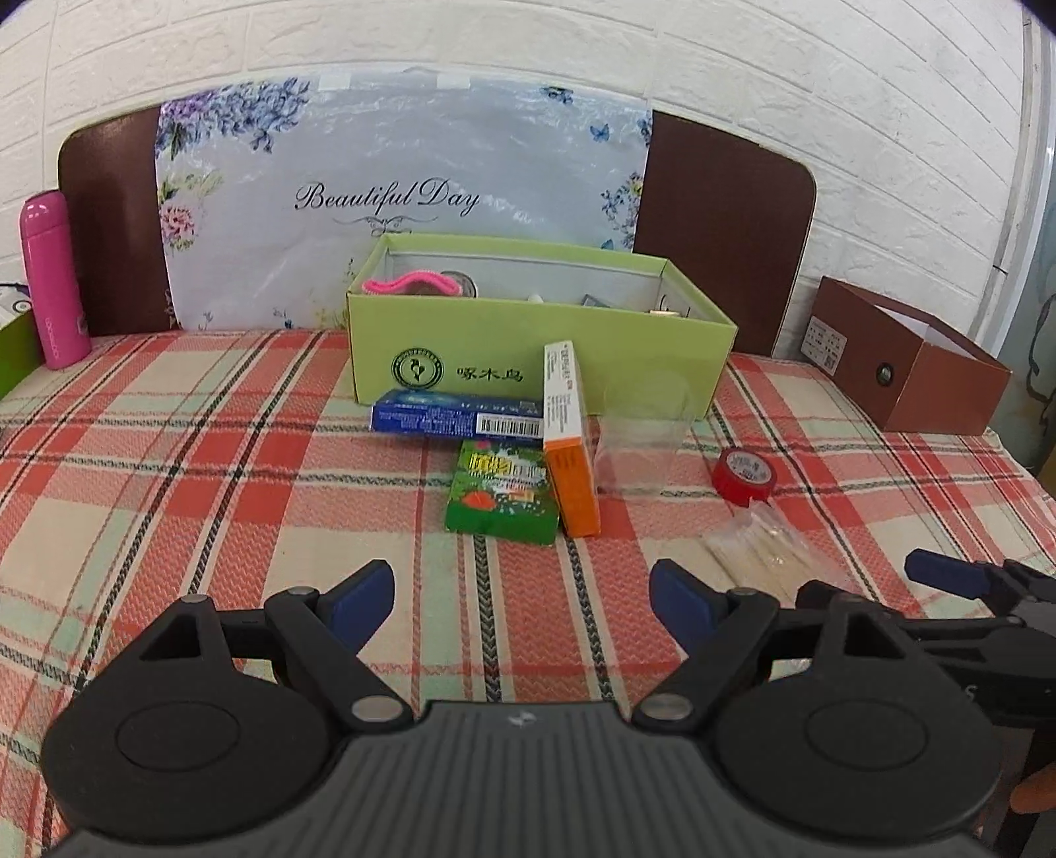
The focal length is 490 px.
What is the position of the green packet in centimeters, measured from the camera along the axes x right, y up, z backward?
-1.0, -2.6, -26.1
